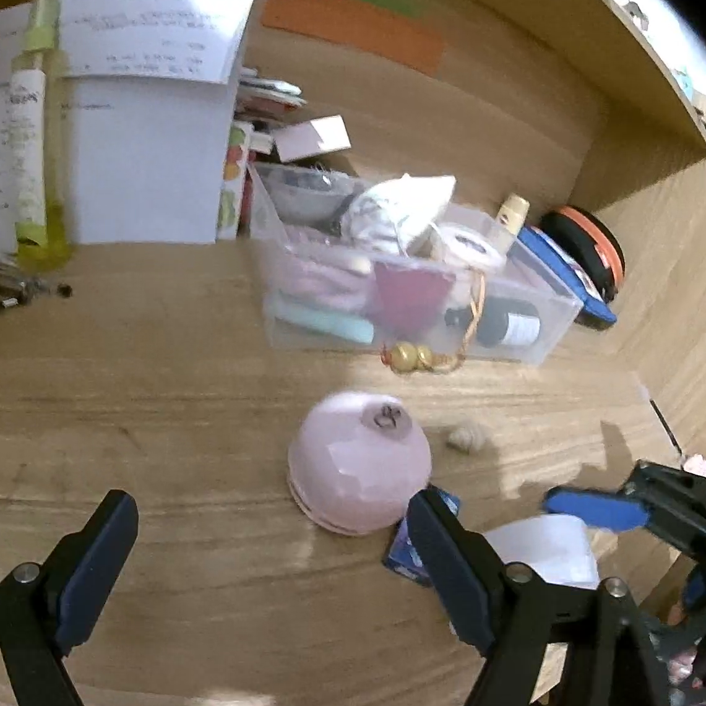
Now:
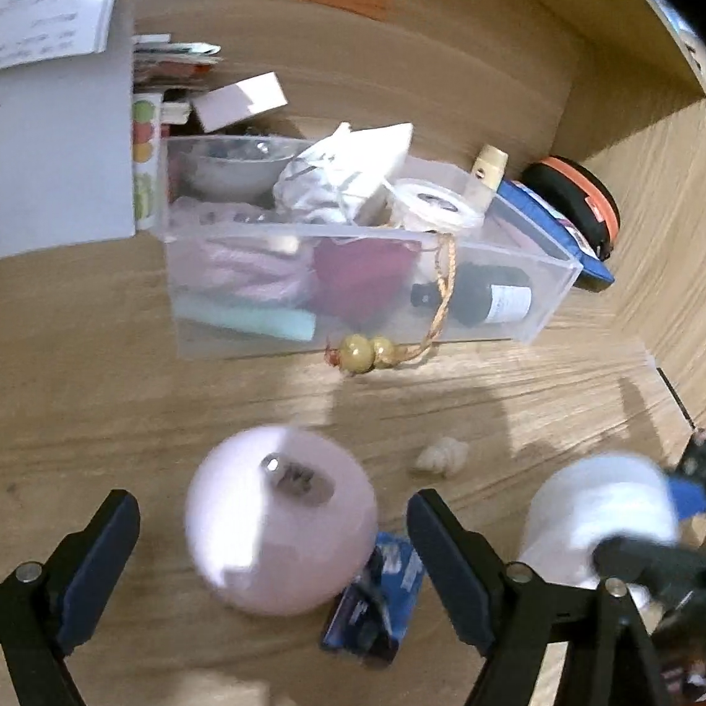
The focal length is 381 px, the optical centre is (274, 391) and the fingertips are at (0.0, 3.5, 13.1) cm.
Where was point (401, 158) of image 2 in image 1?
[445, 206]
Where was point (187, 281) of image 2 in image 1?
[283, 285]
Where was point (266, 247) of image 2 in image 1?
[347, 266]
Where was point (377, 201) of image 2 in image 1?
[423, 238]
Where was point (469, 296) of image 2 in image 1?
[489, 321]
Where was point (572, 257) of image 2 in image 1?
[576, 296]
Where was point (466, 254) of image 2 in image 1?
[491, 287]
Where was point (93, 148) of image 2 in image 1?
[191, 162]
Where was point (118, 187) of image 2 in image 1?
[208, 199]
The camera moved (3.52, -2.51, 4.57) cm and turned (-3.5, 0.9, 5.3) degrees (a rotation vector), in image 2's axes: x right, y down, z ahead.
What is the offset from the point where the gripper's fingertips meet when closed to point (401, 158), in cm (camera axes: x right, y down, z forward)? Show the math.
Match in image 1: (445, 206)
Lens distortion: too large to triangulate
Depth by eye ≈ 20.5 cm
Right of the camera ≈ 8.4 cm
Down from the camera ≈ -15.2 cm
From the fingertips = (right, down, depth) - fingertips = (8.4, -15.2, 20.5) - (0.0, 3.5, 13.1) = (8.4, -18.7, 7.4) cm
Between the fingers? no
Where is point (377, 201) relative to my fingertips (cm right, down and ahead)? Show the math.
Match in image 1: (423, 238)
Lens distortion: too large to triangulate
Depth by eye ≈ 21.4 cm
Right of the camera ≈ 6.5 cm
Down from the camera ≈ -12.1 cm
From the fingertips = (right, down, depth) - fingertips = (6.5, -12.1, 21.4) - (0.0, 3.5, 13.1) = (6.5, -15.6, 8.3) cm
Between the fingers? no
